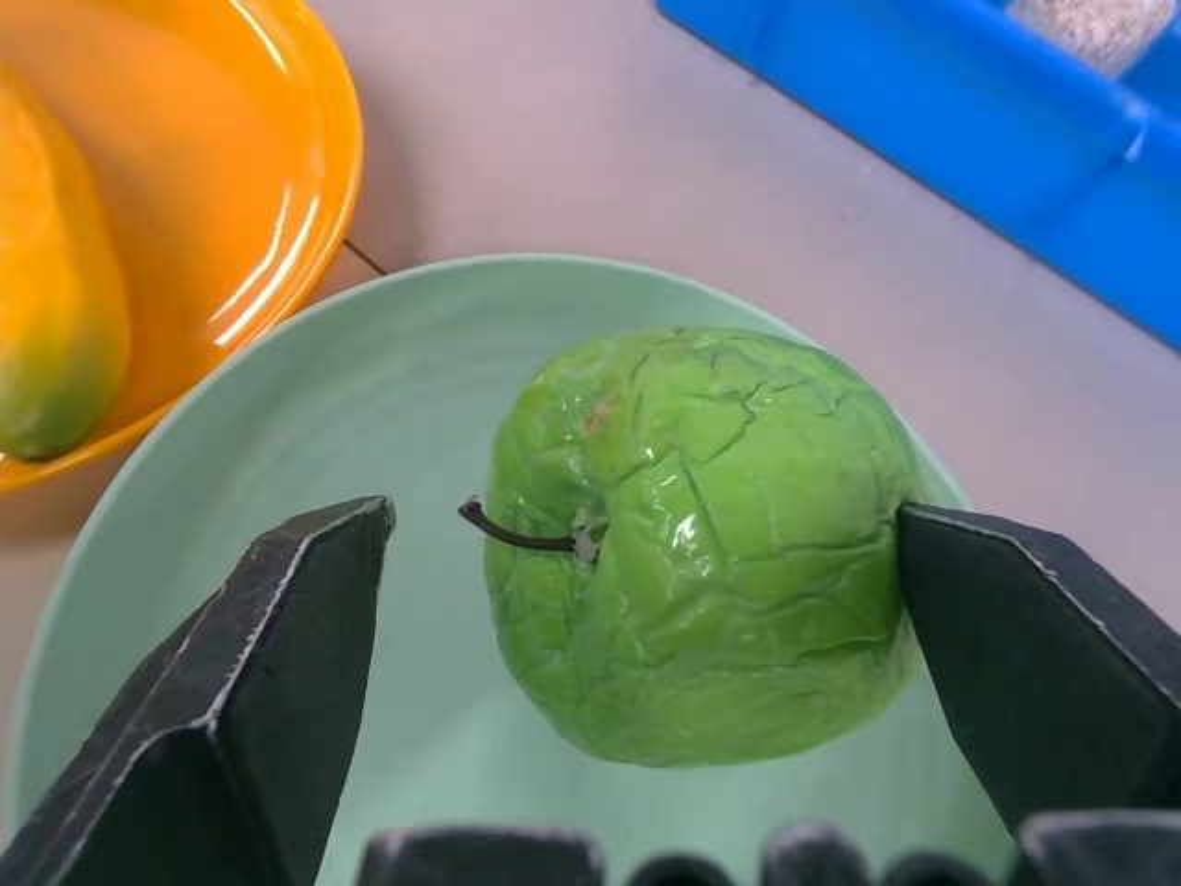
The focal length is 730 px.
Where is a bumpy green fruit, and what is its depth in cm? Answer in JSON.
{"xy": [740, 469], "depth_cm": 8.7}
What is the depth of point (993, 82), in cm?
23.1
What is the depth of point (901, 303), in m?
0.252
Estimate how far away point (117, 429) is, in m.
0.151
